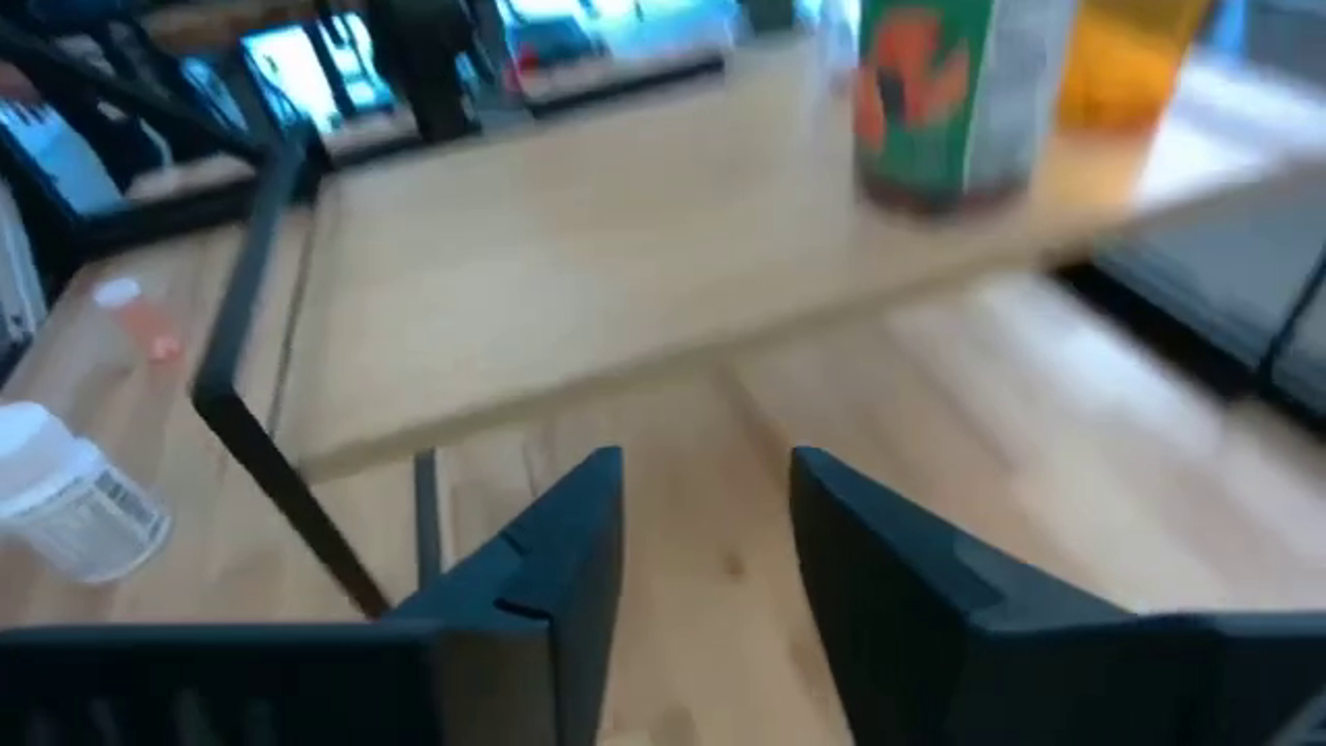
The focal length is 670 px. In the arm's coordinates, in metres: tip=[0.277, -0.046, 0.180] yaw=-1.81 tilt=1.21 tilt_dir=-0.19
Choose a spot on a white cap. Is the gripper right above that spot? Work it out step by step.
White cap: at (38, 442)
Going straight down, the gripper lands: below the image
Error right in the image ~ -0.314 m
Error up in the image ~ 0.140 m
Image right, in the arm's axes = (cos(yaw), sin(yaw)) = (cos(-1.81), sin(-1.81)) = (-0.237, -0.972)
Image up, in the arm's axes = (-sin(yaw), cos(yaw)) = (0.972, -0.237)
Move = error right * image right + error up * image up = -0.314 * (-0.237, -0.972) + 0.140 * (0.972, -0.237) = (0.210, 0.272) m
Target = tip + move = (0.277, -0.046) + (0.210, 0.272) = (0.487, 0.226) m
Length of the move = sqrt(0.210**2 + 0.272**2) = 0.344 m
Lined up (within 0.02 m)? 0.344 >= 0.02, so no
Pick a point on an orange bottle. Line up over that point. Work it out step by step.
Orange bottle: at (1134, 34)
Going straight down, the gripper lands: below the image
Error right in the image ~ 0.162 m
Error up in the image ~ 0.186 m
Image right, in the arm's axes = (cos(yaw), sin(yaw)) = (cos(-1.81), sin(-1.81)) = (-0.237, -0.972)
Image up, in the arm's axes = (-sin(yaw), cos(yaw)) = (0.972, -0.237)
Move = error right * image right + error up * image up = 0.162 * (-0.237, -0.972) + 0.186 * (0.972, -0.237) = (0.142, -0.202) m
Target = tip + move = (0.277, -0.046) + (0.142, -0.202) = (0.419, -0.248) m
Length of the move = sqrt(0.142**2 + (-0.202)**2) = 0.247 m
Lined up before moving (within 0.02 m)? 0.247 >= 0.02, so no
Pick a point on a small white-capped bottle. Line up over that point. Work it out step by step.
Small white-capped bottle: at (79, 510)
Going straight down, the gripper lands: below the image
Error right in the image ~ -0.313 m
Error up in the image ~ 0.127 m
Image right, in the arm's axes = (cos(yaw), sin(yaw)) = (cos(-1.81), sin(-1.81)) = (-0.237, -0.972)
Image up, in the arm's axes = (-sin(yaw), cos(yaw)) = (0.972, -0.237)
Move = error right * image right + error up * image up = -0.313 * (-0.237, -0.972) + 0.127 * (0.972, -0.237) = (0.198, 0.274) m
Target = tip + move = (0.277, -0.046) + (0.198, 0.274) = (0.475, 0.228) m
Length of the move = sqrt(0.198**2 + 0.274**2) = 0.338 m
Lined up before moving (within 0.02 m)? 0.338 >= 0.02, so no
